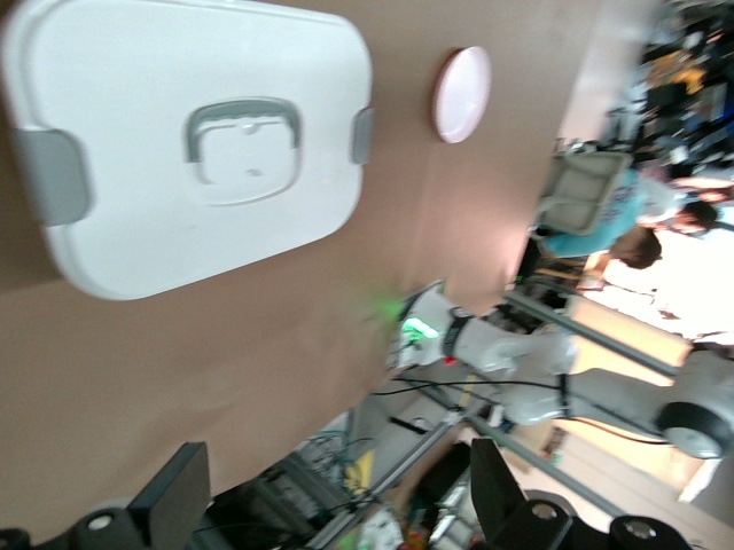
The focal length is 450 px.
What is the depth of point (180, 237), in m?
0.395
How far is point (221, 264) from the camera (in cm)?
44.3
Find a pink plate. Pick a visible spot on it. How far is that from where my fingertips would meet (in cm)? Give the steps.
Where the fingertips would meet: pixel (342, 447), depth ≈ 16.4 cm
Pink plate: pixel (461, 94), depth ≈ 90.4 cm
Ahead = object depth - fingertip depth = 90.4 - 16.4 = 74.0 cm
Right of the fingertips ≈ 19.6 cm
Down from the fingertips ≈ -44.1 cm
Straight-line distance = √(ahead² + right² + down²) = √(74.0² + 19.6² + (-44.1)²) = 88.3 cm
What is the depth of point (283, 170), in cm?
45.4
